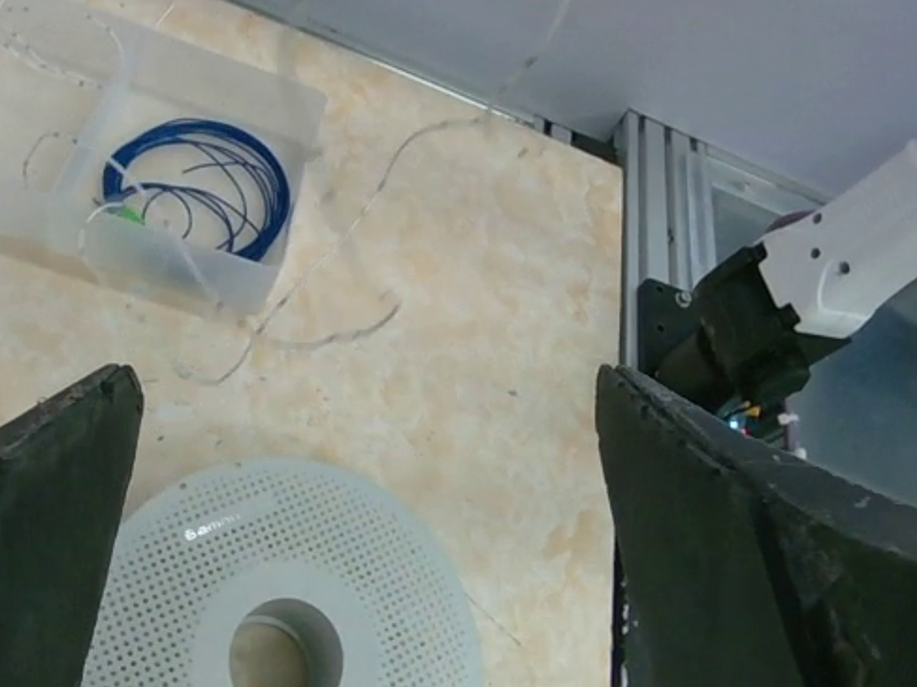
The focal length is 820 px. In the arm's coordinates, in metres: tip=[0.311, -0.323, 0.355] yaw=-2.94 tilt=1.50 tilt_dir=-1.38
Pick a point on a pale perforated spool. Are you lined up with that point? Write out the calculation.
Pale perforated spool: pixel (266, 527)
Going straight down, the gripper lands at: (214, 673)
Offset right in the image ~ 0.018 m
Offset up in the image ~ 0.069 m
Image right, in the arm's axes = (cos(yaw), sin(yaw)) = (cos(-2.94), sin(-2.94)) = (-0.980, -0.200)
Image up, in the arm's axes = (-sin(yaw), cos(yaw)) = (0.200, -0.980)
Move = offset right * image right + offset up * image up = 0.018 * (-0.980, -0.200) + 0.069 * (0.200, -0.980) = (-0.004, -0.071) m
Goal = tip + move = (0.311, -0.323) + (-0.004, -0.071) = (0.307, -0.394) m
Length of the move = sqrt((-0.004)**2 + (-0.071)**2) = 0.071 m
Lined up (within 0.02 m)? 0.071 >= 0.02, so no
